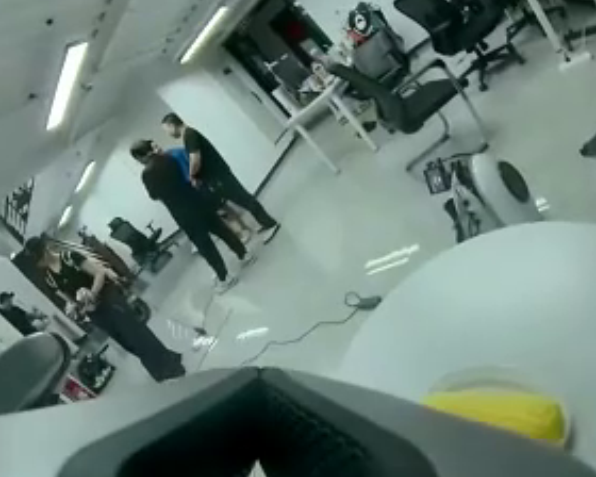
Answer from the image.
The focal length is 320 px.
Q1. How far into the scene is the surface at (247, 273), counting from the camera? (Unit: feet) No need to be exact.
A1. about 9 ft

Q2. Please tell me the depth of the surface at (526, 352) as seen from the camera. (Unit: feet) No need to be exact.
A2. about 1 ft

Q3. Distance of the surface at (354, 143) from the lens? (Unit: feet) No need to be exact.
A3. about 11 ft

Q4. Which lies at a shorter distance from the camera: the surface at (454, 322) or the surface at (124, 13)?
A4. the surface at (454, 322)

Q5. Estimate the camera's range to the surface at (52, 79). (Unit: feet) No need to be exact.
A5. about 8 ft

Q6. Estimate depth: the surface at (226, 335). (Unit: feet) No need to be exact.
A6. about 7 ft

